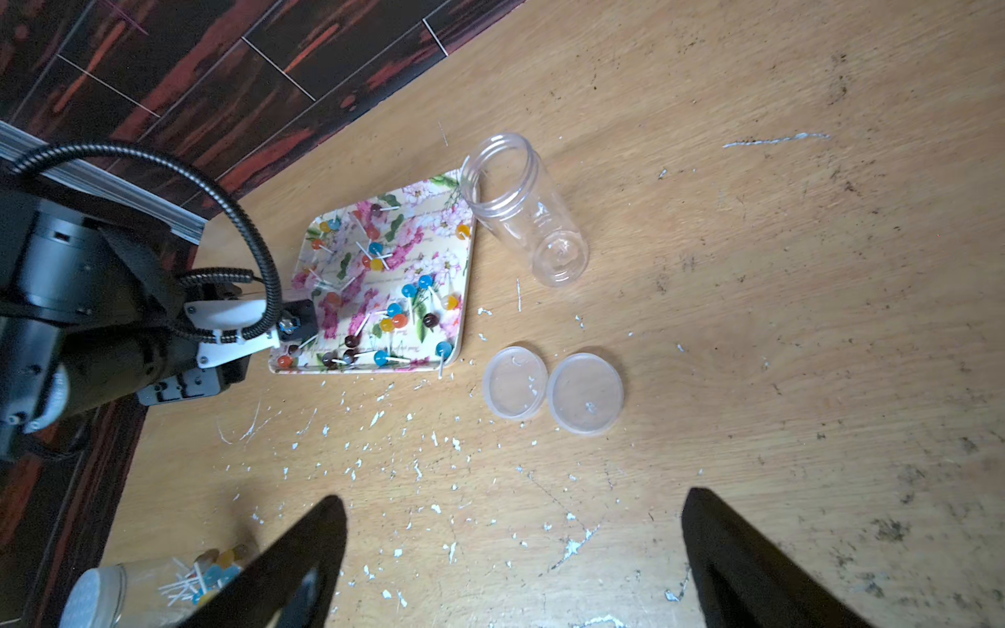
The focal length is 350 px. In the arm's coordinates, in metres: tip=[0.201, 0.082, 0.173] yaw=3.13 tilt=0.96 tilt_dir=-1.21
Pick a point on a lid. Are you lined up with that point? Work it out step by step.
Lid: at (584, 384)
Where the gripper would land if lowered vertically: (628, 490)
Offset right in the image ~ -0.023 m
Offset up in the image ~ 0.068 m
Image right, in the arm's axes = (cos(yaw), sin(yaw)) = (cos(3.13), sin(3.13)) = (-1.000, 0.012)
Image up, in the arm's axes = (-sin(yaw), cos(yaw)) = (-0.012, -1.000)
Move = offset right * image right + offset up * image up = -0.023 * (-1.000, 0.012) + 0.068 * (-0.012, -1.000) = (0.022, -0.068) m
Goal = tip + move = (0.201, 0.082) + (0.022, -0.068) = (0.223, 0.014) m
Distance to move = sqrt(0.022**2 + (-0.068)**2) = 0.071 m
Lined up (within 0.02 m)? 0.071 >= 0.02, so no
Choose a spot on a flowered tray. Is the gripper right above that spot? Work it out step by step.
Flowered tray: at (392, 243)
Where the gripper would land if lowered vertically: (628, 490)
Offset right in the image ~ -0.243 m
Offset up in the image ~ 0.244 m
Image right, in the arm's axes = (cos(yaw), sin(yaw)) = (cos(3.13), sin(3.13)) = (-1.000, 0.012)
Image up, in the arm's axes = (-sin(yaw), cos(yaw)) = (-0.012, -1.000)
Move = offset right * image right + offset up * image up = -0.243 * (-1.000, 0.012) + 0.244 * (-0.012, -1.000) = (0.240, -0.247) m
Goal = tip + move = (0.201, 0.082) + (0.240, -0.247) = (0.441, -0.165) m
Distance to move = sqrt(0.240**2 + (-0.247)**2) = 0.344 m
Lined up (within 0.02 m)? 0.344 >= 0.02, so no
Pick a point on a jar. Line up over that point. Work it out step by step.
Jar: at (504, 160)
Where the gripper would land if lowered vertically: (628, 490)
Offset right in the image ~ -0.034 m
Offset up in the image ~ 0.181 m
Image right, in the arm's axes = (cos(yaw), sin(yaw)) = (cos(3.13), sin(3.13)) = (-1.000, 0.012)
Image up, in the arm's axes = (-sin(yaw), cos(yaw)) = (-0.012, -1.000)
Move = offset right * image right + offset up * image up = -0.034 * (-1.000, 0.012) + 0.181 * (-0.012, -1.000) = (0.032, -0.181) m
Goal = tip + move = (0.201, 0.082) + (0.032, -0.181) = (0.233, -0.099) m
Distance to move = sqrt(0.032**2 + (-0.181)**2) = 0.184 m
Lined up before moving (within 0.02 m)? 0.184 >= 0.02, so no
